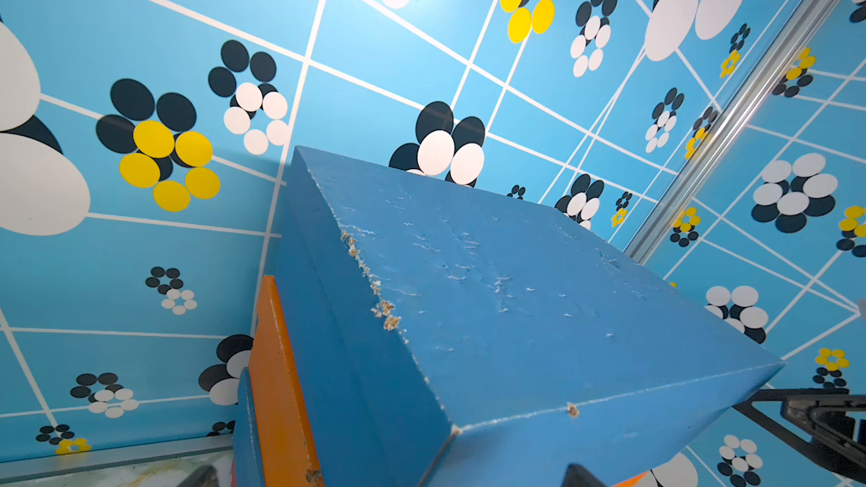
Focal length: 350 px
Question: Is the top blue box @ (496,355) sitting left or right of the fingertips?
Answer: Right.

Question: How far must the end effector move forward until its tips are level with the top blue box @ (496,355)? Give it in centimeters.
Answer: 5.8 centimeters.

